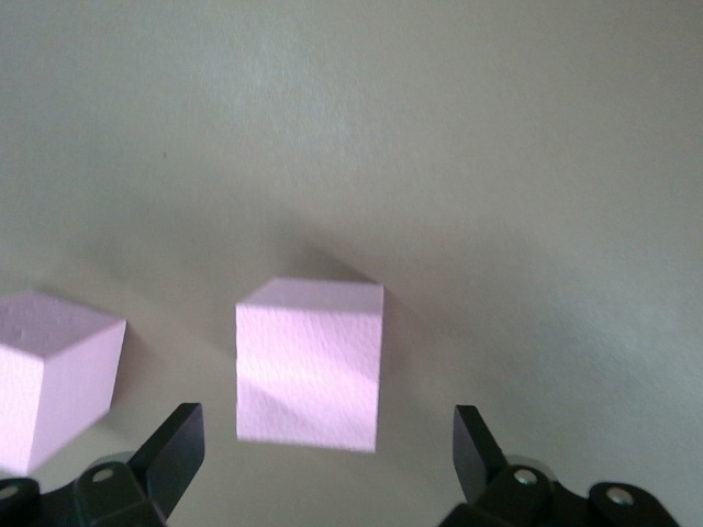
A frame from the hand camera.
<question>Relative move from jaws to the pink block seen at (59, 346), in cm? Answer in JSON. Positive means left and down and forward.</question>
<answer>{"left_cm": 13.0, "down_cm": -2.2, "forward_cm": 3.8}</answer>
